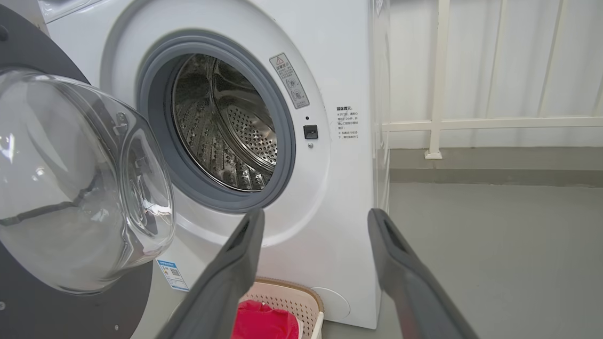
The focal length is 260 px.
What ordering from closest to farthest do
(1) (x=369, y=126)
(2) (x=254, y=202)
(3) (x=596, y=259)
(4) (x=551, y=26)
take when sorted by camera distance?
(1) (x=369, y=126) → (2) (x=254, y=202) → (3) (x=596, y=259) → (4) (x=551, y=26)

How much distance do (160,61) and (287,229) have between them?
1.228 ft

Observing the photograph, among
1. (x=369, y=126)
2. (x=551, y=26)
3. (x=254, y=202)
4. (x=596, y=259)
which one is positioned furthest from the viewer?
(x=551, y=26)

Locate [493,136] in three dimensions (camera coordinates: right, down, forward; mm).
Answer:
(929, -163, 1270)

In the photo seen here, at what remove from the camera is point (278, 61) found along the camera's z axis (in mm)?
399

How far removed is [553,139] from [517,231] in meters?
0.682

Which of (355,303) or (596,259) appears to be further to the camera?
(596,259)

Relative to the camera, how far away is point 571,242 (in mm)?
719

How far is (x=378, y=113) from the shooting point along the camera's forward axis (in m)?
0.433

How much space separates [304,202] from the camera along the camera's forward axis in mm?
483

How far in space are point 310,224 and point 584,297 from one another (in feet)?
2.238

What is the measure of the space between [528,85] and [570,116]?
0.691 ft

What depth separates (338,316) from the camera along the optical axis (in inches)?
22.02

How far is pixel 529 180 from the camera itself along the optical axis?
40.78 inches

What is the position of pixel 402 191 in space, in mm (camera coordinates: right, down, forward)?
(438, 97, 1147)

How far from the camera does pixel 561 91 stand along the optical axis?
1.075 metres

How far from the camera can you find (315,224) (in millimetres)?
471

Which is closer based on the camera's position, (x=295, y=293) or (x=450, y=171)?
(x=295, y=293)

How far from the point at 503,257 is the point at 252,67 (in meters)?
0.822

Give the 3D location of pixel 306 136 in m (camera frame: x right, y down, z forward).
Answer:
(0.007, -0.053, 0.431)

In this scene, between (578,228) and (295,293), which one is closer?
(295,293)

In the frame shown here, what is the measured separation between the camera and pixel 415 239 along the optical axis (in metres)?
0.842

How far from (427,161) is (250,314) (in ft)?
3.510
